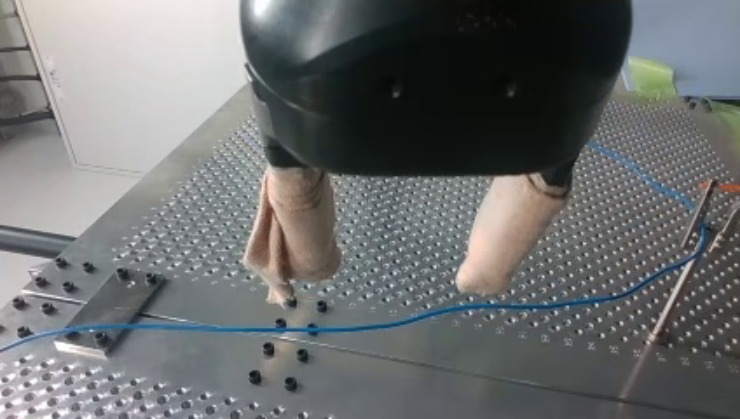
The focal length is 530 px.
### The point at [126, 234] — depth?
58.2 cm

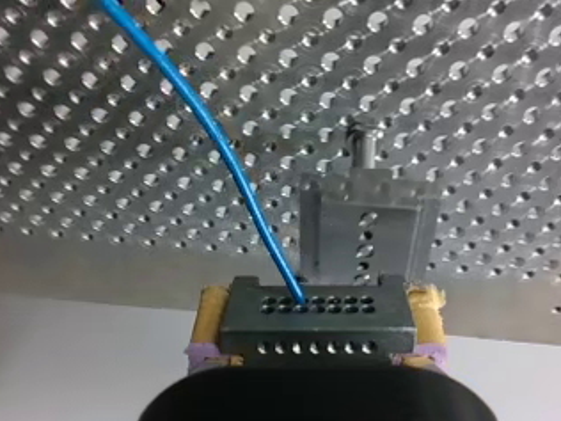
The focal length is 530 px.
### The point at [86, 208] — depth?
33.7 cm

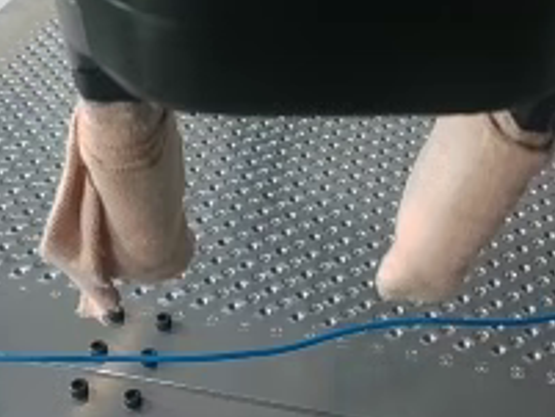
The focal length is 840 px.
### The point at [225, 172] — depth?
63.5 cm

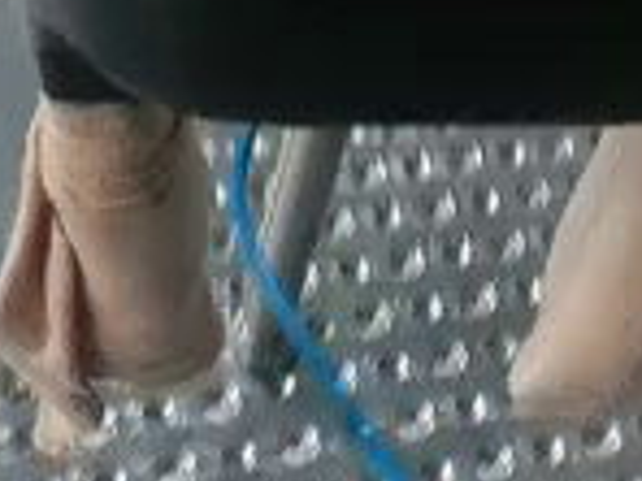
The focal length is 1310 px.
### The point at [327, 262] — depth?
32.3 cm

